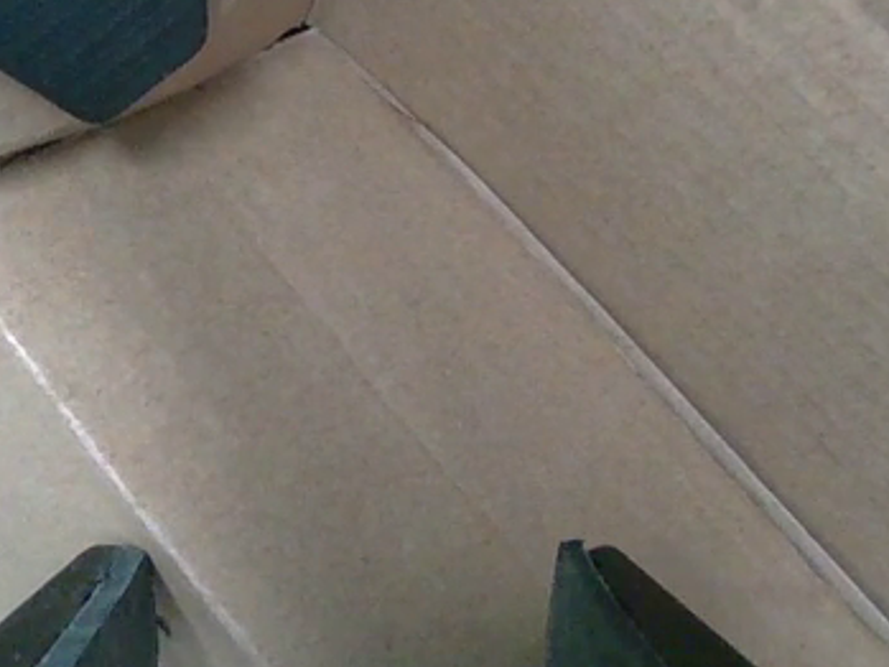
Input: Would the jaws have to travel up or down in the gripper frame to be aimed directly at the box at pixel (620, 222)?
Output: up
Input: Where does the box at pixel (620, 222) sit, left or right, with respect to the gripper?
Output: right
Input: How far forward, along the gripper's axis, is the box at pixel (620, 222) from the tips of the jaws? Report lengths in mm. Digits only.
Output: 22
